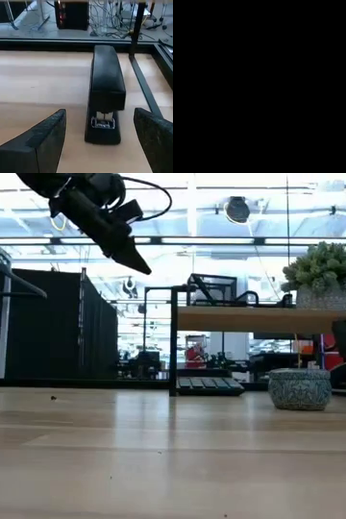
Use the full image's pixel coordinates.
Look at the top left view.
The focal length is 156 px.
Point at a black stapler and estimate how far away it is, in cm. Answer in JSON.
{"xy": [105, 93], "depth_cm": 14.0}
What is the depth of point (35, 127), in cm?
7.4
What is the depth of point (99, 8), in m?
2.492
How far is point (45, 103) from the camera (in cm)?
20.3
